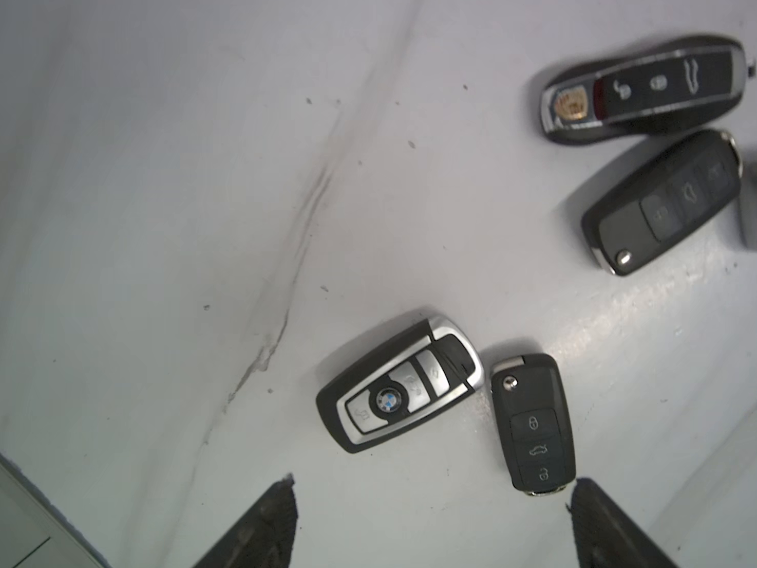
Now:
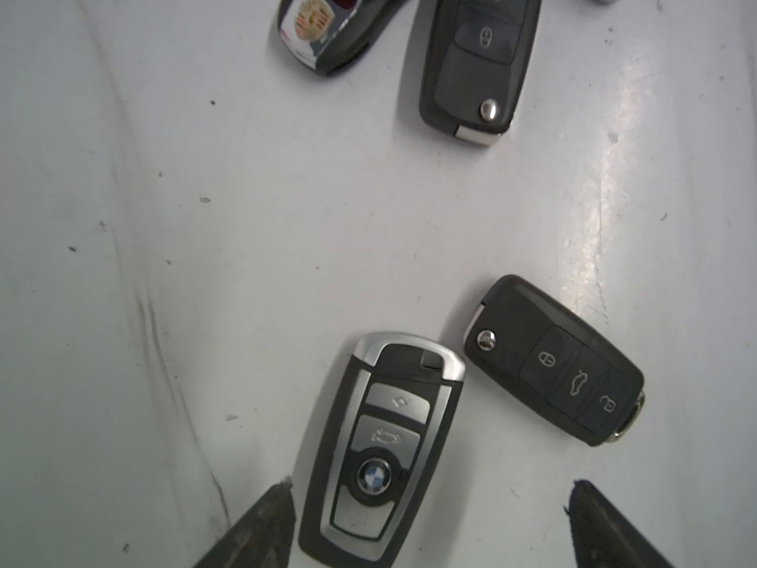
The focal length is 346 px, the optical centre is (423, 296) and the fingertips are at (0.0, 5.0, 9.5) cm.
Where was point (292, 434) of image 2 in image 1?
[354, 326]
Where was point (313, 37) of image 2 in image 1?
[562, 115]
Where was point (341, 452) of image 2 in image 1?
[381, 372]
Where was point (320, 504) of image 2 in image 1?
[347, 388]
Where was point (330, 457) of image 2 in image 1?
[372, 369]
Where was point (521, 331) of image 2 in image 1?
[532, 395]
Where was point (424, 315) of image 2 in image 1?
[481, 330]
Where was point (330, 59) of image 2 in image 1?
[559, 133]
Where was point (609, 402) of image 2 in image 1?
[545, 474]
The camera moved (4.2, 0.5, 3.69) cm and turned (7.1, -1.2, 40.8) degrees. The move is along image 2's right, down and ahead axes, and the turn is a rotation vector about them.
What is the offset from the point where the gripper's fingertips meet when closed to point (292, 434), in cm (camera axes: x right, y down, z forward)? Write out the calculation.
Match in image 1: (354, 326)
Lens distortion: small
With the camera's turn undone = (354, 326) rotated by (-7.1, 1.2, -40.8) degrees = (411, 403)
Disparity in x = 411 − 292 = 119 px
Pixels from centre = 411 − 423 = -12 px
Depth = (focal length × move right − pixels from centre × move ahead) ÷ disparity = (346 × 4.2 − (-12) × 3.69) ÷ 119 = (1453.2 − (-44.28)) ÷ 119 = 1497.48 ÷ 119 = 12.6 cm
Right of the camera ≈ -4.8 cm
Down from the camera ≈ 4.7 cm
Offset = (right, down, depth) − fingertips = (-4.8, 4.7, 12.6) − (0.0, 5.0, 9.5) = (-4.8, -0.3, 3.1) cm
Would the fingertips close on that exact spot? no
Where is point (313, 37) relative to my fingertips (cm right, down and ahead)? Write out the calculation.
Match in image 1: (562, 115)
Lens distortion: small
With the camera's turn undone = (562, 115) rotated by (-7.1, 1.2, -40.8) degrees = (431, 118)
Disparity in x = 431 − 313 = 118 px
Pixels from centre = 431 − 423 = 8 px
Depth = (focal length × move right − pixels from centre × move ahead) ÷ disparity = (346 × 4.2 − 8 × 3.69) ÷ 118 = (1453.2 − 29.52) ÷ 118 = 1423.68 ÷ 118 = 12.1 cm
Right of the camera ≈ -3.9 cm
Down from the camera ≈ -8.5 cm
Offset = (right, down, depth) − fingertips = (-3.9, -8.5, 12.1) − (0.0, 5.0, 9.5) = (-3.9, -13.5, 2.6) cm
Would the fingertips close on that exact spot? no
